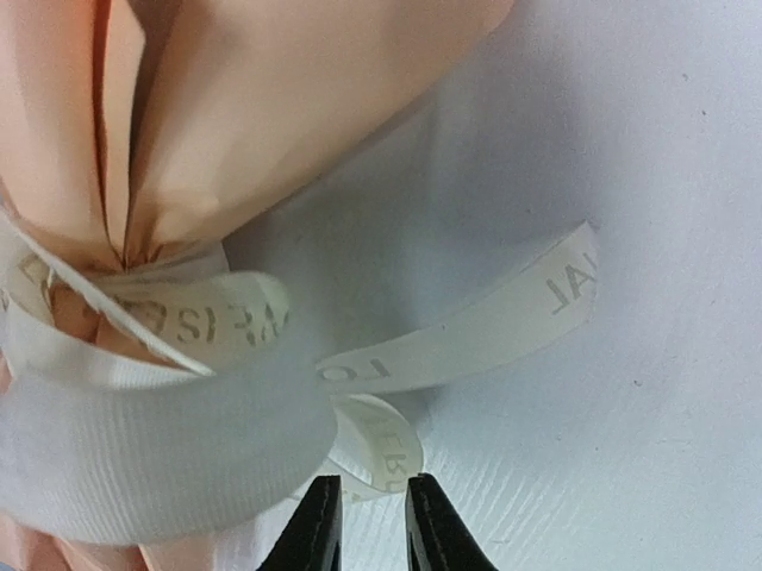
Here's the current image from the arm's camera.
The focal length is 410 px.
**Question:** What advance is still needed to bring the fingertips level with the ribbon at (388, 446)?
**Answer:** 27 millimetres

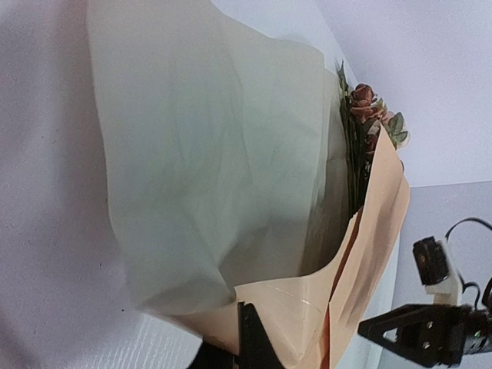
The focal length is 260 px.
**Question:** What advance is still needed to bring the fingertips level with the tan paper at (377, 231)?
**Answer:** 180 millimetres

